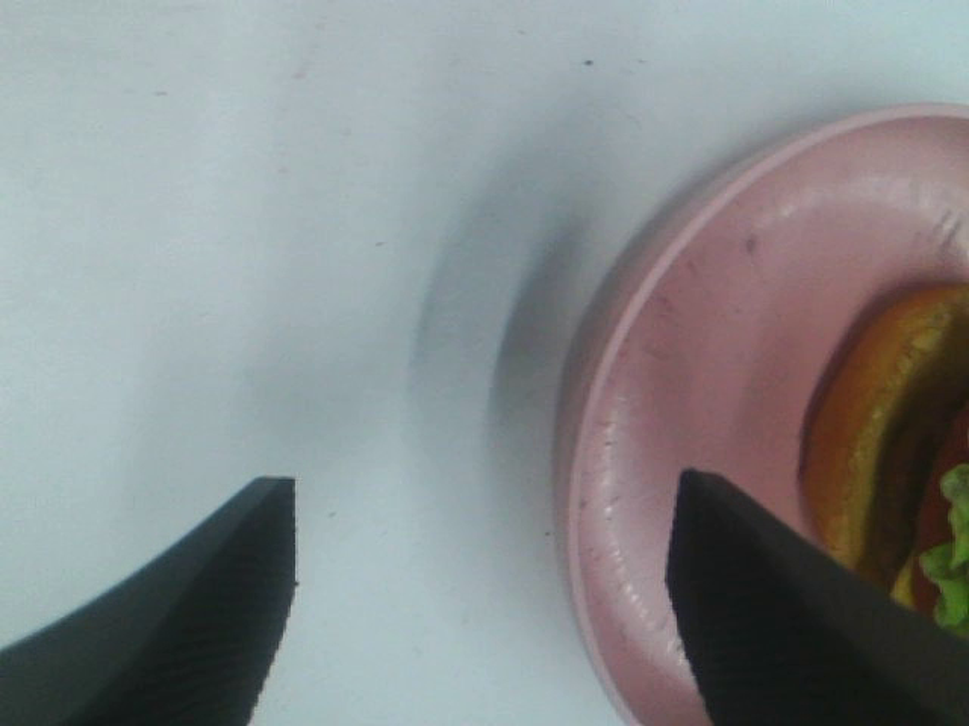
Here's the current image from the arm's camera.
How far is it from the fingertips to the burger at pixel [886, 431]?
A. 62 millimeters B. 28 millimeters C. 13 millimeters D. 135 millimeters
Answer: D
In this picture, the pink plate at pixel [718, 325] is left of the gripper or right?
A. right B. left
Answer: A
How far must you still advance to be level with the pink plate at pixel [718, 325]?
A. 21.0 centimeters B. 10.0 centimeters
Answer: B
